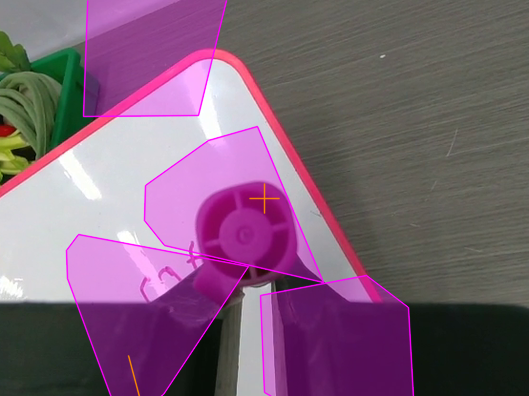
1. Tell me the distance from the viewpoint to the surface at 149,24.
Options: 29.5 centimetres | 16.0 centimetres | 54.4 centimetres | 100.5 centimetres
54.4 centimetres
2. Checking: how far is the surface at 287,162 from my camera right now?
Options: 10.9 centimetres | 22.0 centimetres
22.0 centimetres
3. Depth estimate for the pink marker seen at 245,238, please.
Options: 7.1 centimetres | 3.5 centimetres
7.1 centimetres
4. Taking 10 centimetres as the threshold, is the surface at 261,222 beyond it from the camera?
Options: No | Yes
No
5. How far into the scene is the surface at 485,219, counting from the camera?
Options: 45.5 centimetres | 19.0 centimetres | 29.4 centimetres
29.4 centimetres
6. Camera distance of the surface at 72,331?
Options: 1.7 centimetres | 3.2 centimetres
3.2 centimetres
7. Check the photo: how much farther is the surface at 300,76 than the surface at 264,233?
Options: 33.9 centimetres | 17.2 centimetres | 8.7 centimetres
33.9 centimetres
